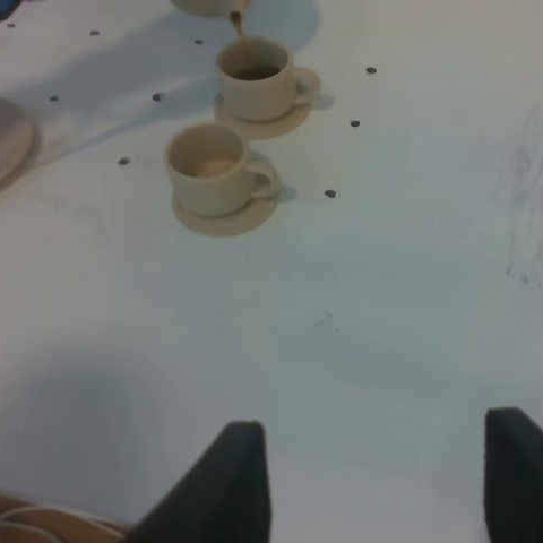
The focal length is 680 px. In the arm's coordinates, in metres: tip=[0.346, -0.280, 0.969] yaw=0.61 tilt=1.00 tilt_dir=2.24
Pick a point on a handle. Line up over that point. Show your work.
Handle: pixel (302, 74)
Where the gripper would land: below the picture
Offset right in the picture ≈ -0.052 m
Offset up in the picture ≈ 0.379 m
Picture right, in the arm's axes = (cos(yaw), sin(yaw)) = (cos(0.61), sin(0.61)) = (0.820, 0.573)
Picture up, in the arm's axes = (-sin(yaw), cos(yaw)) = (-0.573, 0.820)
Move = offset right * picture right + offset up * picture up = -0.052 * (0.820, 0.573) + 0.379 * (-0.573, 0.820) = (-0.260, 0.281) m
New position = tip + move = (0.346, -0.280) + (-0.260, 0.281) = (0.086, 0.001) m
Distance to move = sqrt((-0.260)^2 + 0.281^2) = 0.383 m
Lined up before moving (within 0.02 m)? 0.383 >= 0.02, so no
